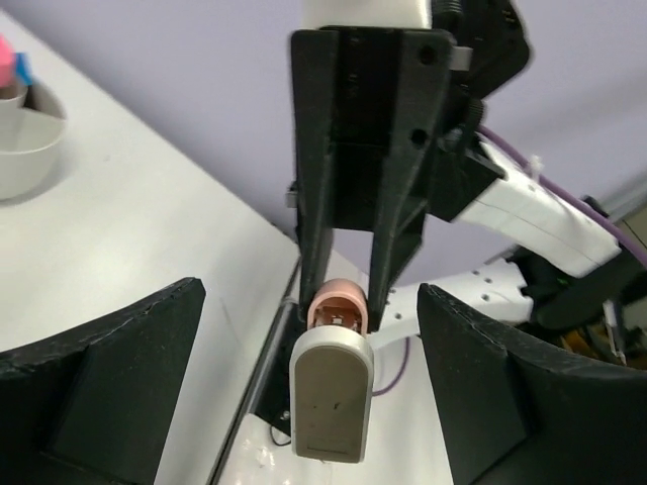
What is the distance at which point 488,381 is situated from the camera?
0.280 ft

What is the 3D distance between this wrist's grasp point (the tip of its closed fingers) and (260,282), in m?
0.49

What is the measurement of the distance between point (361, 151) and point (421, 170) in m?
0.04

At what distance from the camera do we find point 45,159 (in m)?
0.42

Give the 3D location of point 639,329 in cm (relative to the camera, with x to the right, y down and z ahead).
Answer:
(324.5, 86.1, 403.5)

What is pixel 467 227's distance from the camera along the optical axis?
72.7 centimetres

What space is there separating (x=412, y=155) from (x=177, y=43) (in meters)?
0.60

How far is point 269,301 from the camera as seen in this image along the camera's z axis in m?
0.62

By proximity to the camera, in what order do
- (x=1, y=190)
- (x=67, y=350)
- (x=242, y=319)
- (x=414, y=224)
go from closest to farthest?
(x=67, y=350) < (x=414, y=224) < (x=1, y=190) < (x=242, y=319)

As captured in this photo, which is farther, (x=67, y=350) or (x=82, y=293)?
(x=82, y=293)

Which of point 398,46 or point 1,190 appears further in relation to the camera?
point 1,190

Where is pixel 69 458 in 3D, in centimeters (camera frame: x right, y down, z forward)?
(-4.9, 4.1, 7.6)

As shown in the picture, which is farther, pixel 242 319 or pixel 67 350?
pixel 242 319

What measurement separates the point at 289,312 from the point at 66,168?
0.36 m

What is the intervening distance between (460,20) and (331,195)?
135mm

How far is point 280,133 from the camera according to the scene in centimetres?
67.7

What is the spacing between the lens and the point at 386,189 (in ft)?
0.54

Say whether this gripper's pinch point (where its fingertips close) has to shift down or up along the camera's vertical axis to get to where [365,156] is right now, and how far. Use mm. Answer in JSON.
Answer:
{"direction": "up", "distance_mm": 62}

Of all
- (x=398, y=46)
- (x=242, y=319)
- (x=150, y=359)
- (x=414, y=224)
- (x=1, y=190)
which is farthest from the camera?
(x=242, y=319)

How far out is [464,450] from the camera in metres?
0.10

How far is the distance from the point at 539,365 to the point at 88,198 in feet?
1.84

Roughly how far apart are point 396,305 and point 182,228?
33.2cm

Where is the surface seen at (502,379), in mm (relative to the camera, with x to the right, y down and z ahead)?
(36, 27, 79)

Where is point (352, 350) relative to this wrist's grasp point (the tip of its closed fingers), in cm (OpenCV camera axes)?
(1.5, 1.5, -2.8)

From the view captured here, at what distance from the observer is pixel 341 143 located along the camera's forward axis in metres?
0.20

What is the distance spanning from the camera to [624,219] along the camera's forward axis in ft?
2.06

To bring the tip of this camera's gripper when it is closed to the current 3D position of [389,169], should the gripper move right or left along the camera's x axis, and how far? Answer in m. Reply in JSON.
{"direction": "right", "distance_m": 0.034}
